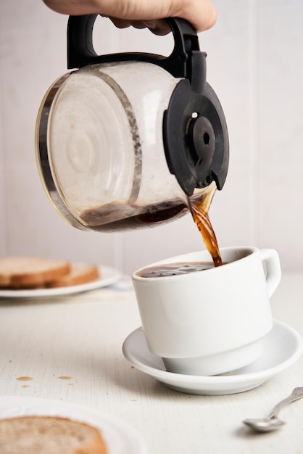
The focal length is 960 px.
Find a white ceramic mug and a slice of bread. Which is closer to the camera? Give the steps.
White ceramic mug: at (210, 310), depth ~ 59.9 cm
Slice of bread: at (77, 275), depth ~ 96.0 cm
Depths: 59.9 < 96.0
Closer: white ceramic mug
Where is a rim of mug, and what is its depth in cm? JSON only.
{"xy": [206, 270], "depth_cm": 59.6}
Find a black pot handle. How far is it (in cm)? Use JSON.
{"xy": [172, 64], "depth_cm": 59.3}
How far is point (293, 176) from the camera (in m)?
1.16
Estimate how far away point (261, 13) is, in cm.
113.2
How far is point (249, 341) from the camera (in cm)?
60.7
